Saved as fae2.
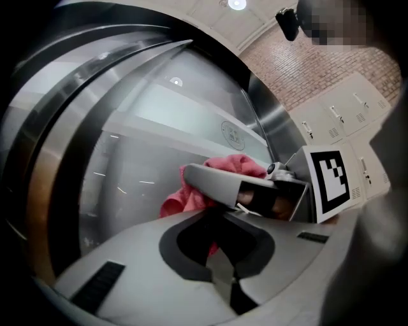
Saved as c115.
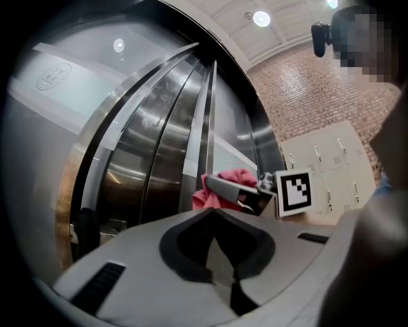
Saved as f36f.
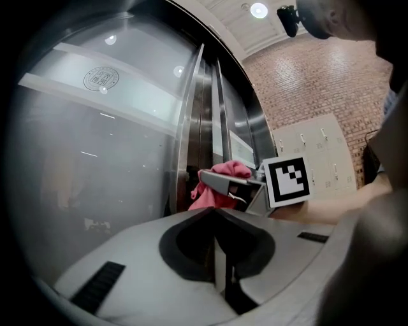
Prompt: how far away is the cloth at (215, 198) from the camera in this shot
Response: 176 mm

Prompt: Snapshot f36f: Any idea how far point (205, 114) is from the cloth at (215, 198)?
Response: 446 mm

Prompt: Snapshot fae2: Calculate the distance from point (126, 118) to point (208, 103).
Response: 273 mm

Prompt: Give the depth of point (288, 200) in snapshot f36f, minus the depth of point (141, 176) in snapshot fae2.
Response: -33 mm

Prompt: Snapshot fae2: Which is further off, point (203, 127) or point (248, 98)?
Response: point (248, 98)

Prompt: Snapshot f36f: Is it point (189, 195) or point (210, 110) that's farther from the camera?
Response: point (210, 110)

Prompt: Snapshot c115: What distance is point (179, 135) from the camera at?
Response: 296 mm

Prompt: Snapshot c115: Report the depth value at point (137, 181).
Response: 181 mm

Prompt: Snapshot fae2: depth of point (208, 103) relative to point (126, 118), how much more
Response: 187 mm

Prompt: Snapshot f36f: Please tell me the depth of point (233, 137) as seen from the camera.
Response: 722 mm

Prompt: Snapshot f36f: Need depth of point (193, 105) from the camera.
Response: 426 mm

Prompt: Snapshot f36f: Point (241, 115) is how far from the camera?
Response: 1014 mm

